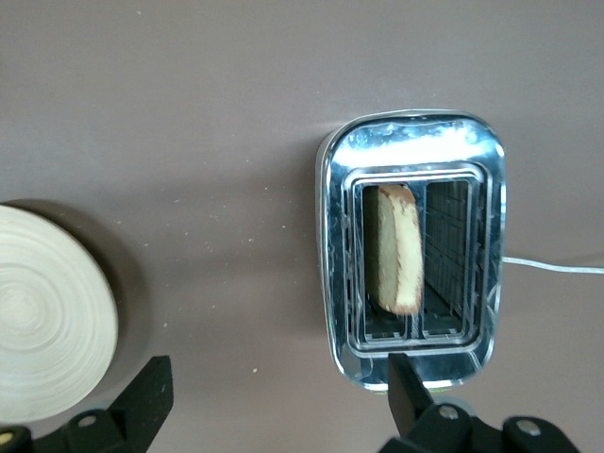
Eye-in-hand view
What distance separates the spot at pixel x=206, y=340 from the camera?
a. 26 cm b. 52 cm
b.
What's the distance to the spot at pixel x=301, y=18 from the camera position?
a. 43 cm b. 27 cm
a.
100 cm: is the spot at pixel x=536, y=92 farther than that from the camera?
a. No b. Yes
a.
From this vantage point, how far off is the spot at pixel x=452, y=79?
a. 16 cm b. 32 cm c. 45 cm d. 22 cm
c.
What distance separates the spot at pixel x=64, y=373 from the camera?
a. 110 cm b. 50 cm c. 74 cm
b.
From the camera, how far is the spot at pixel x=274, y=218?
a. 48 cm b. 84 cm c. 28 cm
a.
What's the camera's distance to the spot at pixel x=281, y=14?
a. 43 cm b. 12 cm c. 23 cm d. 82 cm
a.
